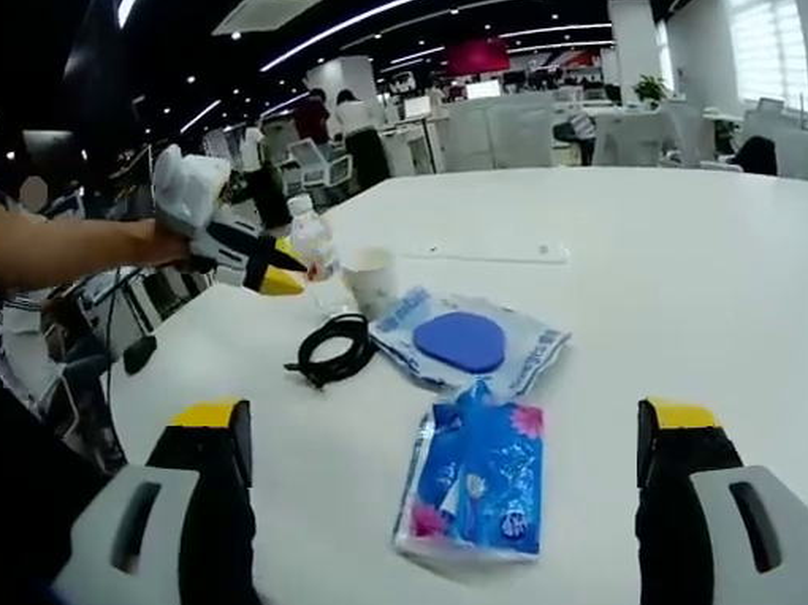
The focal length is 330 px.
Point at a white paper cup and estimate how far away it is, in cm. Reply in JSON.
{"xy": [368, 273], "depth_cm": 40.5}
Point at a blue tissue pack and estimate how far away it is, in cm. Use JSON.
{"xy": [474, 485], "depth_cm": 18.9}
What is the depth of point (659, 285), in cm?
37.7
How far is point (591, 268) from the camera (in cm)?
45.7
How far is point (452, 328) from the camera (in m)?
0.378
